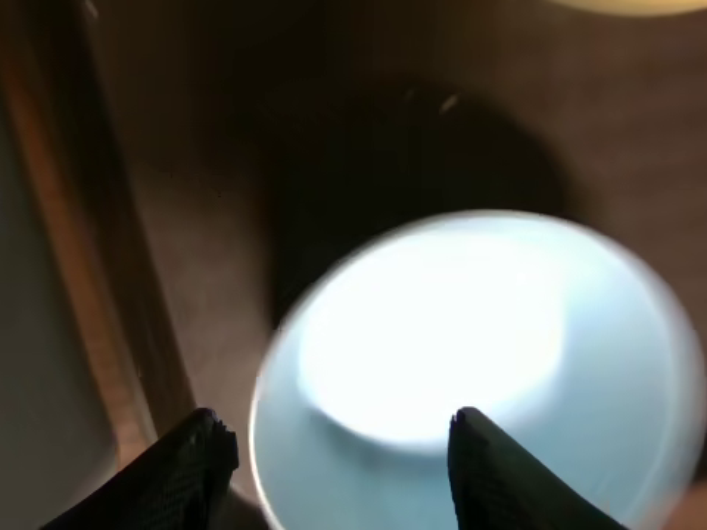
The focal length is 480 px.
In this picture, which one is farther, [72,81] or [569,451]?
[569,451]

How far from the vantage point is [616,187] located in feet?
0.526

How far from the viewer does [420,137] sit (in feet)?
0.490

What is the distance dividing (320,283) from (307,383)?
0.113 feet

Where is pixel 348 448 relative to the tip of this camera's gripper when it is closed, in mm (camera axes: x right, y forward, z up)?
(4, 70, -29)

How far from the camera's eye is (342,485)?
160mm

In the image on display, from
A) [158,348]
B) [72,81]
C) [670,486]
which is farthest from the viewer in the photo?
[670,486]

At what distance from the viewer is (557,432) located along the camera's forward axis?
0.545 feet

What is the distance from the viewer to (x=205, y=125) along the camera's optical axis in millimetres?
141

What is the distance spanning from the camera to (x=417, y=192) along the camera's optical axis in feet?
0.502

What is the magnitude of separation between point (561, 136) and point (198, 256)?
0.399 feet

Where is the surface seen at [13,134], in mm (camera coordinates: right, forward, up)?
(-98, 132, 38)

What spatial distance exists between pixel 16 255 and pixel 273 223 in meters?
0.073

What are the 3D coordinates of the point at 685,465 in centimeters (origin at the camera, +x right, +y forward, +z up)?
(12.9, 19.0, -7.8)

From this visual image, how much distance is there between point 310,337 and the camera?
158 mm

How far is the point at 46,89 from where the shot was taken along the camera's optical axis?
13.2 centimetres

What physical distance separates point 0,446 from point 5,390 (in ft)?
0.045

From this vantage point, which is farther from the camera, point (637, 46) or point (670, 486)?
point (670, 486)

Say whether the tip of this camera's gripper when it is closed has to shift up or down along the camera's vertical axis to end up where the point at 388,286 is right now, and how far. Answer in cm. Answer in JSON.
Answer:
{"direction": "up", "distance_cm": 2.7}

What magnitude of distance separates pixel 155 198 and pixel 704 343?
7.77 inches

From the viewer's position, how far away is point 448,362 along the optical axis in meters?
0.164

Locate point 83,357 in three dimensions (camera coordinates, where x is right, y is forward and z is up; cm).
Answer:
(-8.8, 15.0, -3.0)

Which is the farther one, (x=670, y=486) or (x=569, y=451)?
(x=670, y=486)

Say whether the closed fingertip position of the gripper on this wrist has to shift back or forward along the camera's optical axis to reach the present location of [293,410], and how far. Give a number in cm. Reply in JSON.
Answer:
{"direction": "forward", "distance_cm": 6.3}

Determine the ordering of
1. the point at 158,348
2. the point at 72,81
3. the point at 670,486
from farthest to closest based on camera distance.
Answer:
1. the point at 670,486
2. the point at 158,348
3. the point at 72,81

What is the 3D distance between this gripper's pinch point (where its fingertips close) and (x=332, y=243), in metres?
0.072

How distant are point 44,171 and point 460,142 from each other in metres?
0.126
